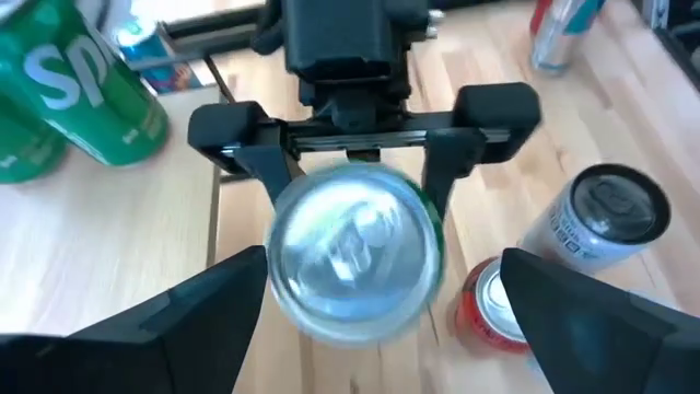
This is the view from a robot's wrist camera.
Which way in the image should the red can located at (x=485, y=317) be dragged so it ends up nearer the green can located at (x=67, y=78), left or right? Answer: Left.
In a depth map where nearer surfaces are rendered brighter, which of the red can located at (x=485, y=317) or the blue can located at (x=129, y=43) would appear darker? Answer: The blue can.
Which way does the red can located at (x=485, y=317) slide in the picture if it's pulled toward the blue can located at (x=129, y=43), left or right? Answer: Left.
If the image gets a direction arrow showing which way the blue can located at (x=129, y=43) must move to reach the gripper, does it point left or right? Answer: Right.
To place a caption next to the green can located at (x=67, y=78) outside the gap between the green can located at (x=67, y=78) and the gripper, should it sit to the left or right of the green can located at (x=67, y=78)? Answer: Left.
